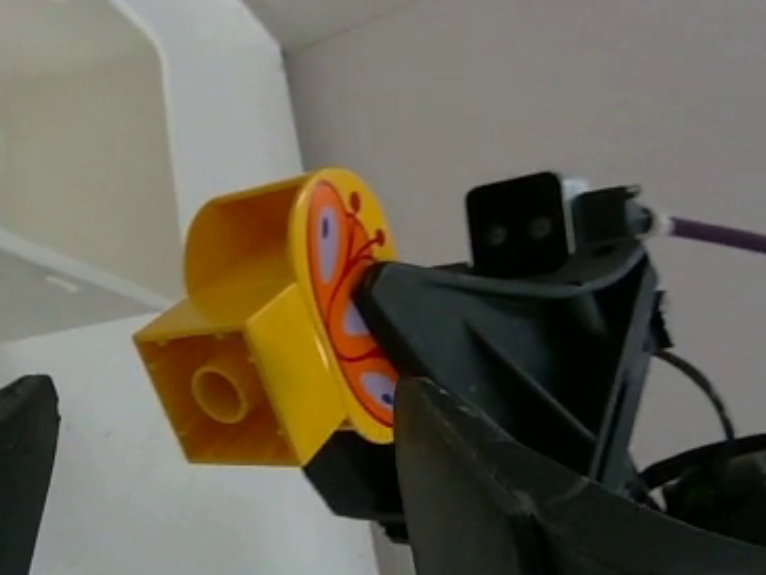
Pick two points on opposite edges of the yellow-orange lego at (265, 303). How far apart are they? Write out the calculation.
True size ≈ 5.8 cm
Opposite edges: (265, 188), (265, 464)
Size in pixels = 464 - 188 = 276 px
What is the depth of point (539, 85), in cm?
82.0
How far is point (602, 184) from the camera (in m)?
0.776
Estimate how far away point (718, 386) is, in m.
0.702
